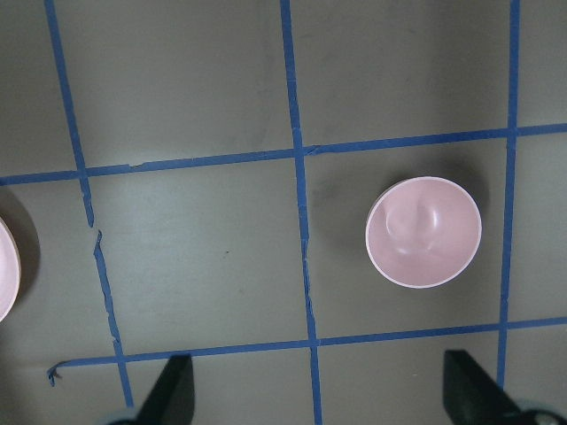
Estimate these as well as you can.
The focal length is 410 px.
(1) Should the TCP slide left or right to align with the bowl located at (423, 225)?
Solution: right
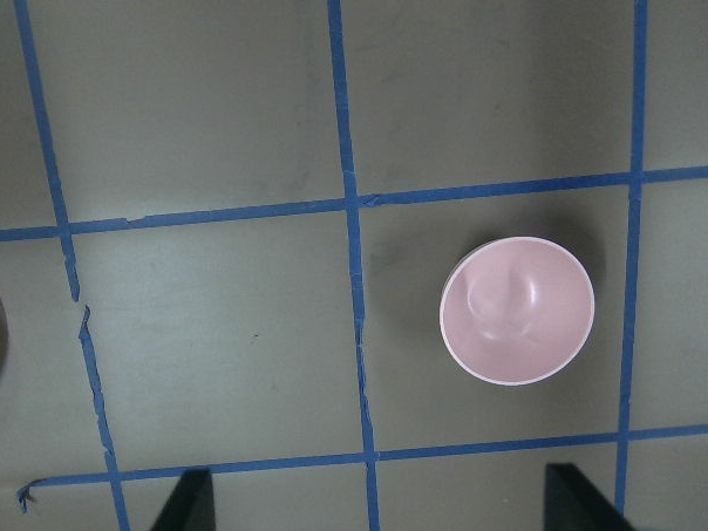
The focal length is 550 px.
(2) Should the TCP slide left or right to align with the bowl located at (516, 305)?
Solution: right
